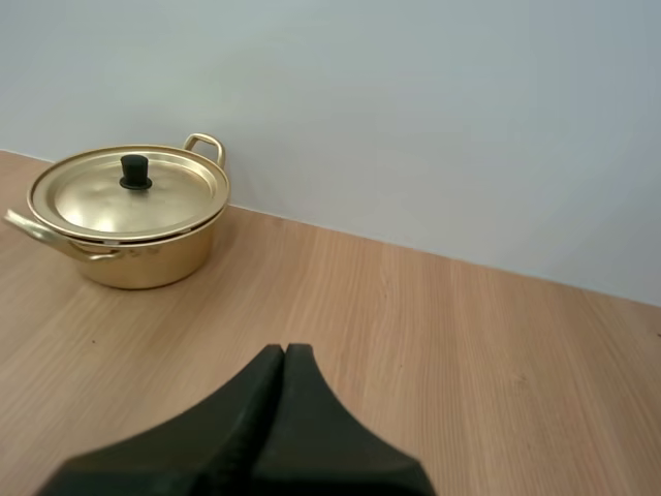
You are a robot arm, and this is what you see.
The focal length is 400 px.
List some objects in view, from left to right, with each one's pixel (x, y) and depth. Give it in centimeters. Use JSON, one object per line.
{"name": "gold pot lid", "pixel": [127, 193], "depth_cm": 35.5}
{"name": "gold metal pot", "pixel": [132, 217], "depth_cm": 33.3}

